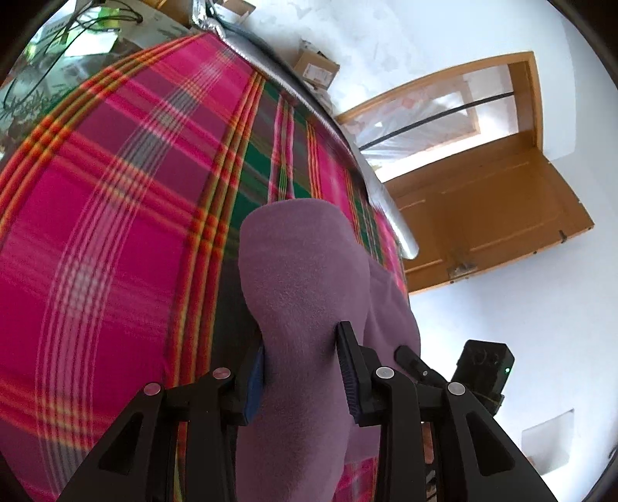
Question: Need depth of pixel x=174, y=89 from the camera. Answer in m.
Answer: 0.152

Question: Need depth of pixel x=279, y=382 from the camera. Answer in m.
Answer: 0.105

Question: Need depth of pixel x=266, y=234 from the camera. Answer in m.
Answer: 0.136

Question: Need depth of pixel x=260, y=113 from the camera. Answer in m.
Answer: 0.266

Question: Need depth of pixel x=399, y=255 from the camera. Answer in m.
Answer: 0.681

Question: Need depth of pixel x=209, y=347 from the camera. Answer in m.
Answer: 0.132

